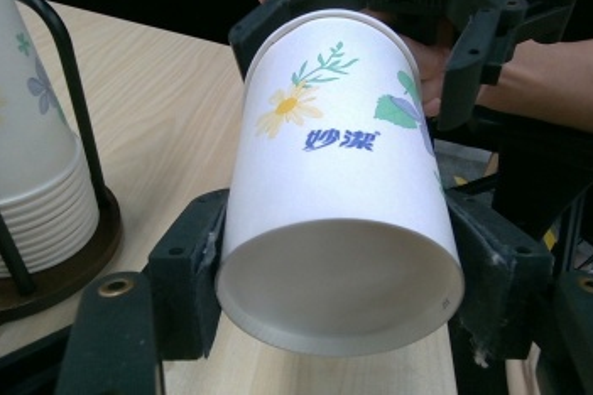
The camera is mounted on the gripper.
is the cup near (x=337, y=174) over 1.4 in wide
Yes.

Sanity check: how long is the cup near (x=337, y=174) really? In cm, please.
I'd put the cup near (x=337, y=174) at 8.8 cm.

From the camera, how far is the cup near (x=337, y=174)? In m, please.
It's about 0.069 m away.

